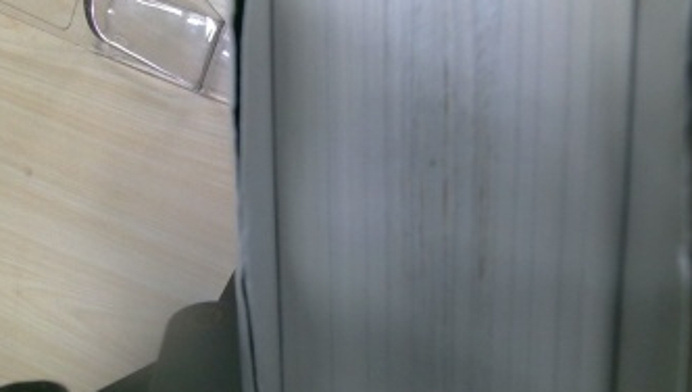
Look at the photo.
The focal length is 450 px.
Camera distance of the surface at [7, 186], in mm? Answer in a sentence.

From where the picture was taken, the surface at [7, 186] is about 304 mm away.

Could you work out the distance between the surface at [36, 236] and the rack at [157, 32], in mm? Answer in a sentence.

A straight line from the surface at [36, 236] to the rack at [157, 32] would be 159 mm long.

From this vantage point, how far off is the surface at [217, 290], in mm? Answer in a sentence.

In this image, the depth of the surface at [217, 290] is roughly 299 mm.

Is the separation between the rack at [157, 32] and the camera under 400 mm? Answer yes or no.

Yes

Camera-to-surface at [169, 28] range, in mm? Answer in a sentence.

The surface at [169, 28] has a depth from the camera of 289 mm.

